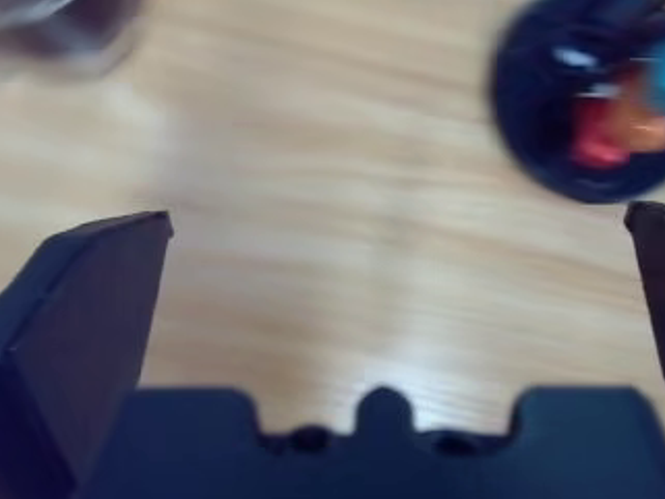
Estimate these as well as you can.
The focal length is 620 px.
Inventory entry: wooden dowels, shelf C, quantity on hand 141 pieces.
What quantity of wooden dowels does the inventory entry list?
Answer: The entry lists 141 pieces.
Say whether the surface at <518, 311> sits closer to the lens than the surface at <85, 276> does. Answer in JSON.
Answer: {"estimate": false}
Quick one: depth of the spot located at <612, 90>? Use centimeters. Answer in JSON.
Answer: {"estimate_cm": 23.7}
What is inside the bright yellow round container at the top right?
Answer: The round container at the top right is dark, not bright yellow, and it has red, orange and blue items in it.
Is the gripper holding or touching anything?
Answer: No, the space between the gripper's jaws is empty.
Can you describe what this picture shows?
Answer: A blurry view from above shows a dark gripper with open jaws over a light wood-grain surface, with a dark round container of colourful items at the top right and a blurry, partly visible object at the top left.
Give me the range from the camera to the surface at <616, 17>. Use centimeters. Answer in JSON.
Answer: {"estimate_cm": 28.2}
